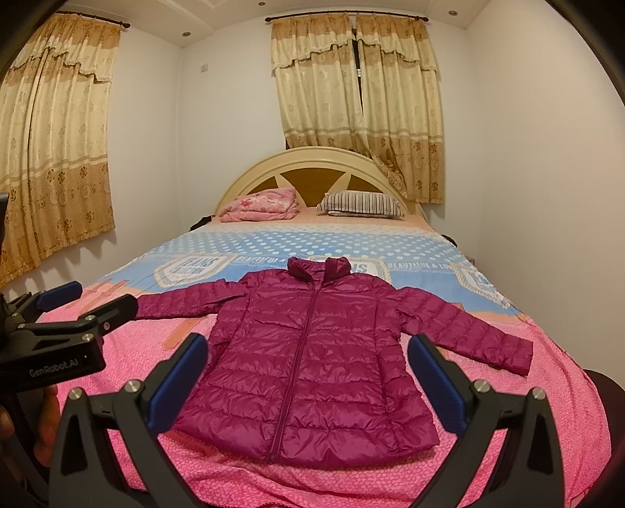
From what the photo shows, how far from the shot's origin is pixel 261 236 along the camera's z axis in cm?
122.7

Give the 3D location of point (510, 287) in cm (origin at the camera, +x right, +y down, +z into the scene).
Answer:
(158.2, 16.1, 134.4)

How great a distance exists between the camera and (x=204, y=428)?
25.1cm

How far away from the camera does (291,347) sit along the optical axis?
1.381ft

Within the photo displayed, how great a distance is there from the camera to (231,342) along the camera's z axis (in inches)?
17.39

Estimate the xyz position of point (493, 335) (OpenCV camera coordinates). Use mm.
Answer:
(416, 151, 393)

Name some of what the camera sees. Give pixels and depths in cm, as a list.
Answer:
- folded pink blanket [260, 205]: 166.1 cm

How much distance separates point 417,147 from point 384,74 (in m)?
0.715

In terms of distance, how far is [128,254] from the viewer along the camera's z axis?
1649mm

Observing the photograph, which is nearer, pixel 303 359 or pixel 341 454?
pixel 341 454

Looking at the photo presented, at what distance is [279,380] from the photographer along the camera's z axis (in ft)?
1.145

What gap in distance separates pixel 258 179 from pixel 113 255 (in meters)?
1.426

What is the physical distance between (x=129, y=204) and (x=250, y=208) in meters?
1.113

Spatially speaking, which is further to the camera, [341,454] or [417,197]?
[417,197]

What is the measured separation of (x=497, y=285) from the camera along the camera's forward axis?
5.075 ft

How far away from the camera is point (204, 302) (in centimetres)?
57.8

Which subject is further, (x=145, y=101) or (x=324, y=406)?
(x=145, y=101)

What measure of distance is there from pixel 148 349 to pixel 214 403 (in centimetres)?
23.5
